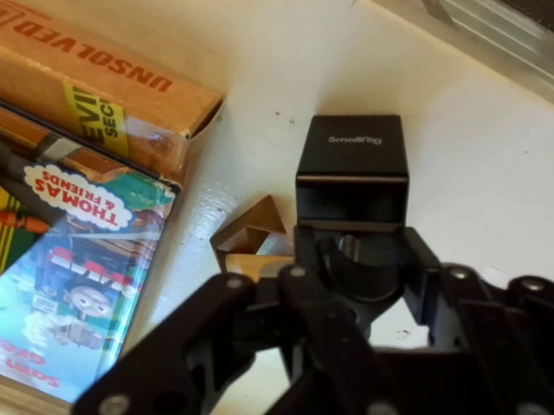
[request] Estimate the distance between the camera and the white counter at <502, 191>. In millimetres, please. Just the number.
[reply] 240
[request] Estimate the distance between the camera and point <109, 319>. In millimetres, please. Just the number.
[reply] 274
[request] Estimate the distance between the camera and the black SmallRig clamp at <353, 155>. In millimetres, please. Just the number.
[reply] 187
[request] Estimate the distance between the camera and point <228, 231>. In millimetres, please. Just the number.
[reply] 283
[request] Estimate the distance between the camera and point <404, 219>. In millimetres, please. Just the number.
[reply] 180
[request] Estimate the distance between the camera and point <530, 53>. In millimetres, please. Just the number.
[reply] 1096
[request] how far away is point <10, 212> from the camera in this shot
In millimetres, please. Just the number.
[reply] 219
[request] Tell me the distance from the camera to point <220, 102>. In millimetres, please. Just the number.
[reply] 233
